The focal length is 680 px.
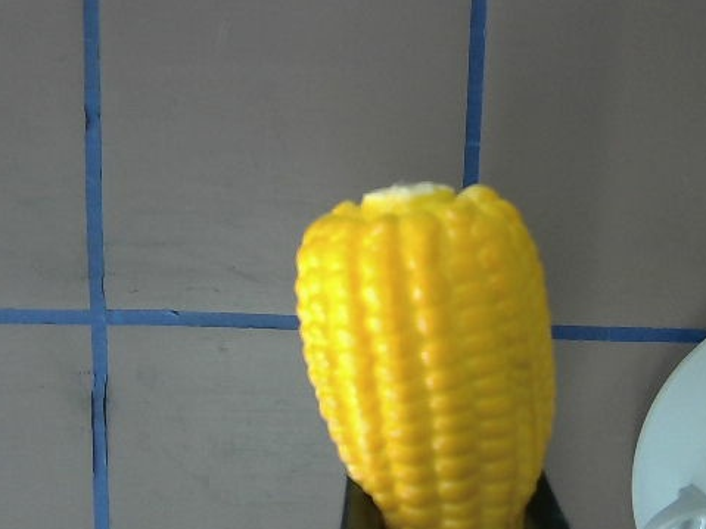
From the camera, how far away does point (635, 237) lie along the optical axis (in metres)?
0.43

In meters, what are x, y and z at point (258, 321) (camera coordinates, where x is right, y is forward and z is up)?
(-0.062, 0.453, -0.038)

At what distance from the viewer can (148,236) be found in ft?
1.47

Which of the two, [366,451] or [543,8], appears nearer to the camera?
[366,451]

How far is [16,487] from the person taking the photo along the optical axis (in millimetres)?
480

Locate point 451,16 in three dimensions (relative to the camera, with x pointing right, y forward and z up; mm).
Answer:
(61, 418, 154)

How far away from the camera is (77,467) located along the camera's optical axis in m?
0.47

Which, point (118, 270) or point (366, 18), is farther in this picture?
point (118, 270)

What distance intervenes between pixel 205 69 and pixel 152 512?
299 millimetres

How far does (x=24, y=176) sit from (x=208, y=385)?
0.18 m

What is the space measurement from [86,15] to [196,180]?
120 mm

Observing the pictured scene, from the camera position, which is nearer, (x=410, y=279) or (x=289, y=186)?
(x=410, y=279)

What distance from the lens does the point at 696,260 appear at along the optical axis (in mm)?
434

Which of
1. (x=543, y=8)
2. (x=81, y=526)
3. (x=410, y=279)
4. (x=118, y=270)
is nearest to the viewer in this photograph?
(x=410, y=279)

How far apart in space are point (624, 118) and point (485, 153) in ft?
0.30

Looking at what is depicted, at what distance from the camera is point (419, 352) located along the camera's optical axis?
0.13 metres

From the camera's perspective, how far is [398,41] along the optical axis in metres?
0.42

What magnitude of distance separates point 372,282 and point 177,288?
1.140ft

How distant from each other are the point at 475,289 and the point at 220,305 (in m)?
0.35

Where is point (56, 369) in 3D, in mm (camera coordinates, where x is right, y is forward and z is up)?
(-196, 465, -69)

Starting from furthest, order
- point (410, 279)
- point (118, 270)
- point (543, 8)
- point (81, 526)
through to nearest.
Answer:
point (81, 526) > point (118, 270) > point (543, 8) > point (410, 279)

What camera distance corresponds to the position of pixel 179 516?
0.48 m

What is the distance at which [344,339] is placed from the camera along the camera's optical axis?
0.428 feet
